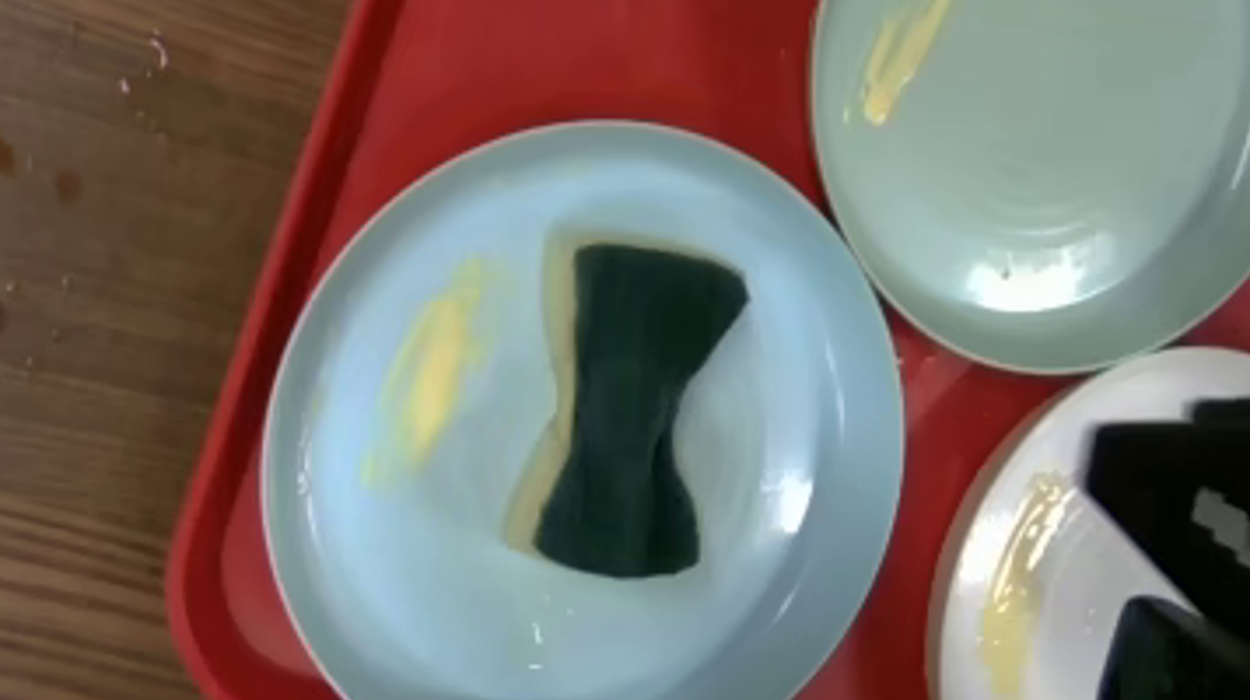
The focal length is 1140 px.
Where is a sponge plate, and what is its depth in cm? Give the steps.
Pixel: (572, 470)
Edge pixels: (264, 456), (901, 456)
Span in pixels = 901 - 264 = 637 px
Actual span ≈ 18.4 cm
Distance = focal length × actual span / span in pixels = 1140 × 18.4 / 637 = 32.9 cm
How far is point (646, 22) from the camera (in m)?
0.327
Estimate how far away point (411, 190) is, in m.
0.296
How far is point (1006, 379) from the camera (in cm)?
36.8
